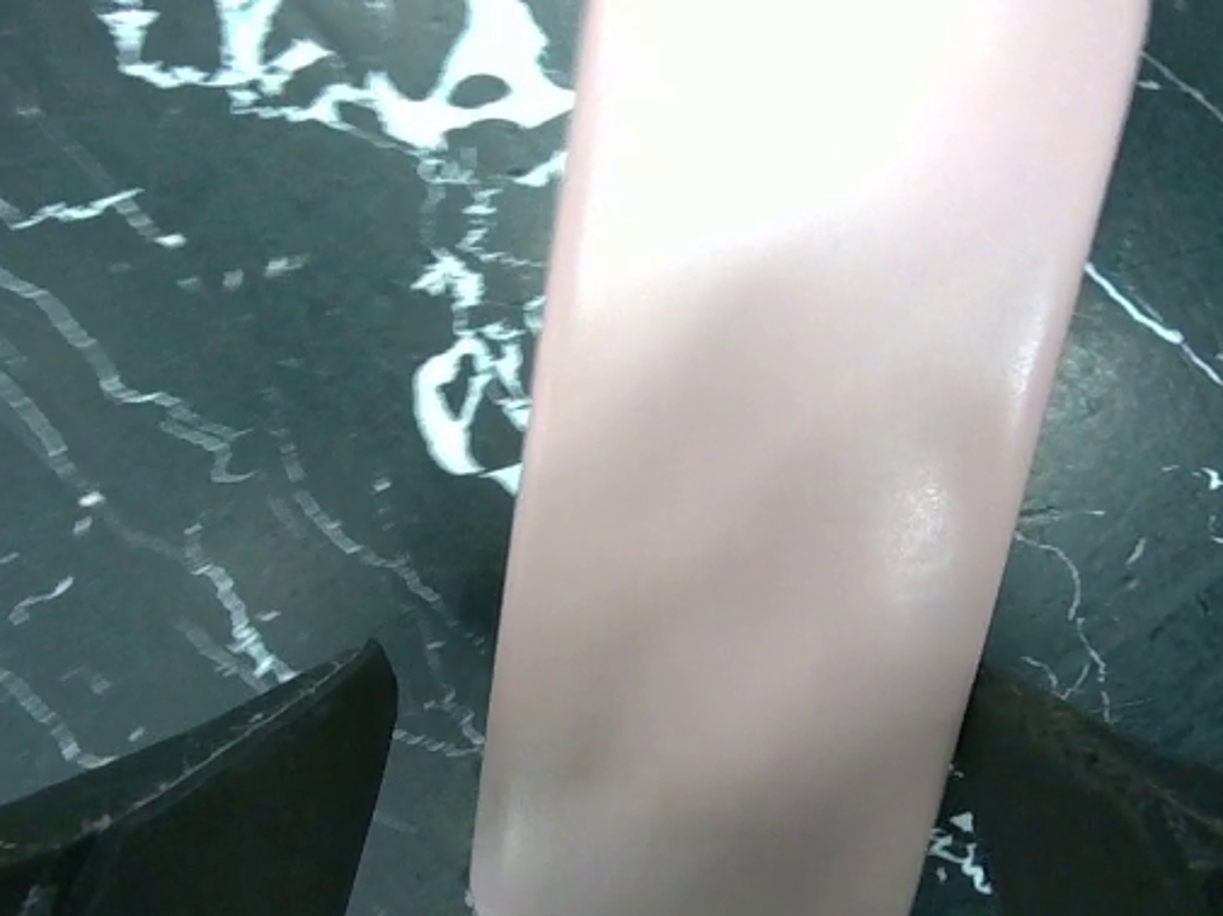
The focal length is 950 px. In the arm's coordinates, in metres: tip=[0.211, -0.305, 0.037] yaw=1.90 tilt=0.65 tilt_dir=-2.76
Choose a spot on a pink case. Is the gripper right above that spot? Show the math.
Pink case: pixel (829, 209)
Going straight down, the gripper lands at: (668, 674)
Error right in the picture ~ 0.021 m
Error up in the picture ~ 0.068 m
Picture right, in the arm's axes = (cos(yaw), sin(yaw)) = (cos(1.90), sin(1.90)) = (-0.323, 0.946)
Picture up, in the arm's axes = (-sin(yaw), cos(yaw)) = (-0.946, -0.323)
Move = error right * picture right + error up * picture up = 0.021 * (-0.323, 0.946) + 0.068 * (-0.946, -0.323) = (-0.071, -0.002) m
New position = tip + move = (0.211, -0.305) + (-0.071, -0.002) = (0.140, -0.307) m
Distance to move = sqrt((-0.071)**2 + (-0.002)**2) = 0.071 m
Lined up (within 0.02 m)? 0.071 >= 0.02, so no
